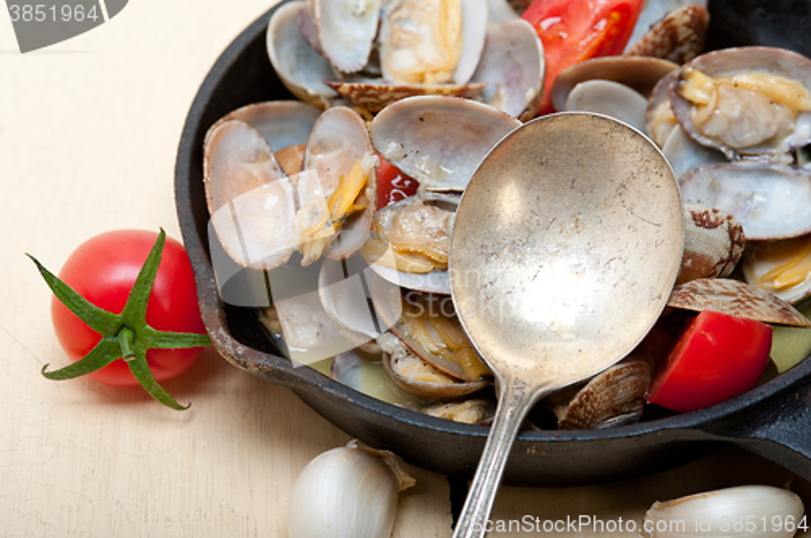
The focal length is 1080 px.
Before I pick it up, is the cooked clam @ 286,200 wider than 6.3 cm? Return a boolean. False
Before I pick it up, is the red cherry tomato @ 112,290 wider than 5.2 cm? Return a boolean. False
Before I pick it up, is the tomato stem @ 122,329 wider than 2.3 cm? Return a boolean. True
How long is it, the clam @ 438,175? It's about 4.0 cm long.
What's the depth to the clam @ 438,175? About 23.0 cm from the camera.
